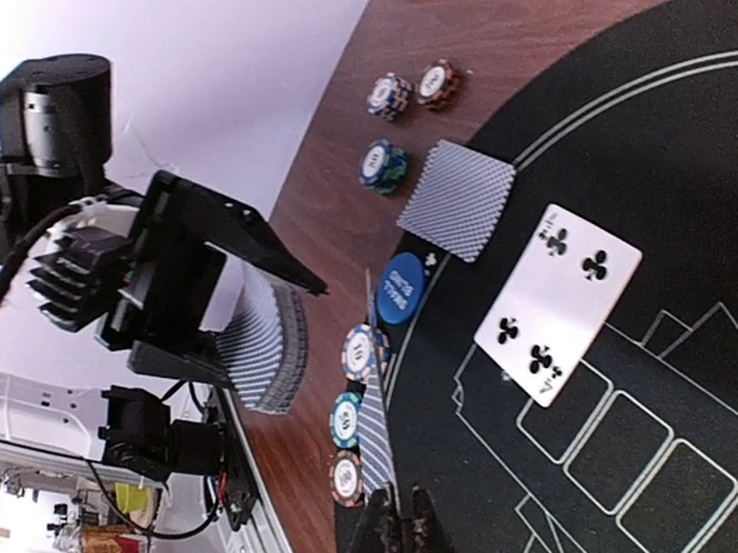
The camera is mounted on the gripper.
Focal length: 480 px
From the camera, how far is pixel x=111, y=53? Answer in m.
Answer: 0.480
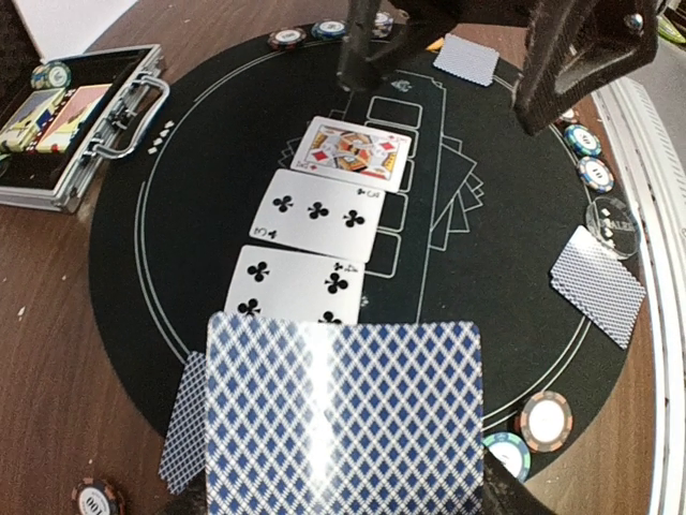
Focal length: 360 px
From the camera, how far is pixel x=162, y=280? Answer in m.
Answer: 0.228
